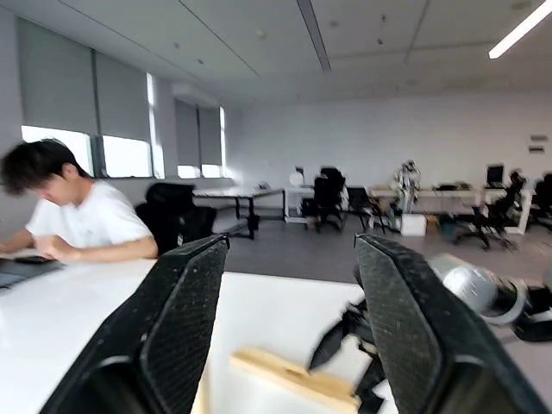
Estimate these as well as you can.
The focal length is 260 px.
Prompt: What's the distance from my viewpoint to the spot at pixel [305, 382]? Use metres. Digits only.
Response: 0.382

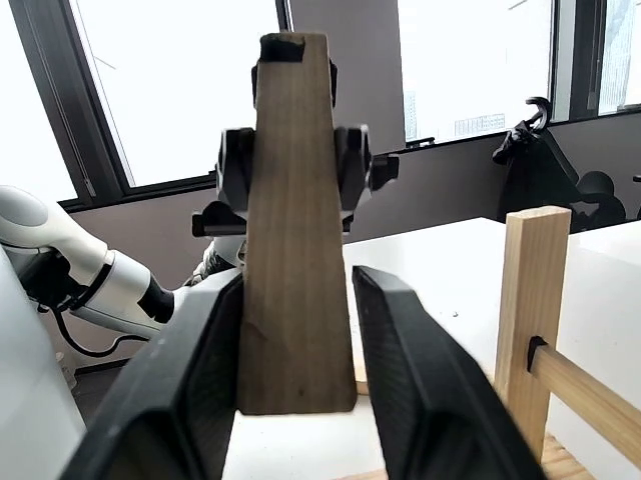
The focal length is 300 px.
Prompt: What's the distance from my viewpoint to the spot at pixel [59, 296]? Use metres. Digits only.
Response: 0.306

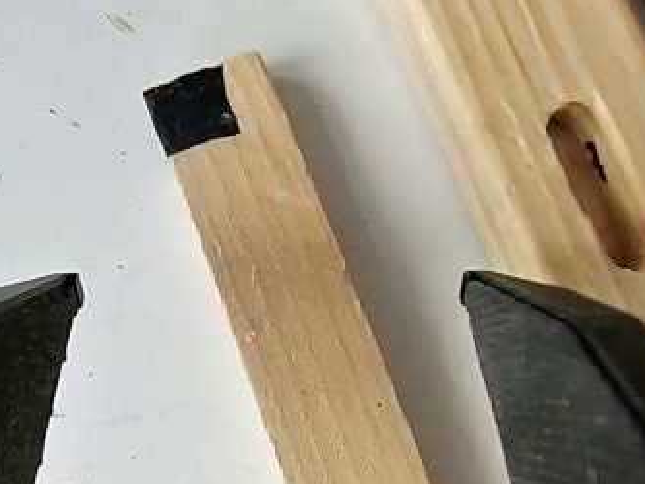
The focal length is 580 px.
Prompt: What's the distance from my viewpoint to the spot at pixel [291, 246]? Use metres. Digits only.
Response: 0.130

